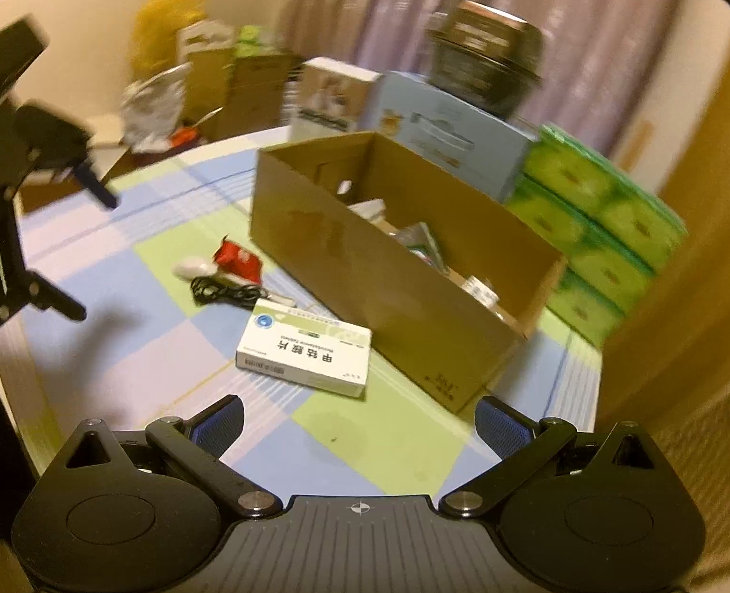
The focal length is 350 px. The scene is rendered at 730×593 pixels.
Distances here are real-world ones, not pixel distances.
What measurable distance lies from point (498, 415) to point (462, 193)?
1.361ft

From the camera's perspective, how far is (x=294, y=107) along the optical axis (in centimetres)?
61.9

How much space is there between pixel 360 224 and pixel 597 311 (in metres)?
0.423

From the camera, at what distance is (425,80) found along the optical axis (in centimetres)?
53.3

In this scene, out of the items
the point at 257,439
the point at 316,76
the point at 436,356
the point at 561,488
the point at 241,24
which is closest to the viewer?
the point at 561,488

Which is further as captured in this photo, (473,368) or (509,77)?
(509,77)

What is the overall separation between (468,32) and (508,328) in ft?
1.540

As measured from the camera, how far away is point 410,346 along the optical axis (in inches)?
13.53

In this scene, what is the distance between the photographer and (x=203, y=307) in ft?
1.163

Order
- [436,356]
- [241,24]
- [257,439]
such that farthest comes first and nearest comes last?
[241,24], [436,356], [257,439]

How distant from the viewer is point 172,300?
1.138ft

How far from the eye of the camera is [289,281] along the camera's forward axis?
42.1 cm

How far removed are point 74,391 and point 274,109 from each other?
1.455 m

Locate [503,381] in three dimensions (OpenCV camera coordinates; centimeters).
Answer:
(17.0, 10.2, 40.1)

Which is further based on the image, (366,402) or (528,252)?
(528,252)

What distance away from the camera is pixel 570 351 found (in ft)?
1.586

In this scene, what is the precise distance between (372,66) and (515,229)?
1412 millimetres

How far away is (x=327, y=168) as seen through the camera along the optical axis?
18.52 inches

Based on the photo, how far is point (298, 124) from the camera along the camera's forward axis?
64.1 cm

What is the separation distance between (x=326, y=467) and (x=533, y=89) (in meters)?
0.587

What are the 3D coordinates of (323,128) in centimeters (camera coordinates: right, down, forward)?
(-8.0, -32.8, 63.7)

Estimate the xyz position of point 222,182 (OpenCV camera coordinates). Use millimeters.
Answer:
(-233, -189, 531)

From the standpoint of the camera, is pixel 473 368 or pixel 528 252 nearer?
pixel 473 368
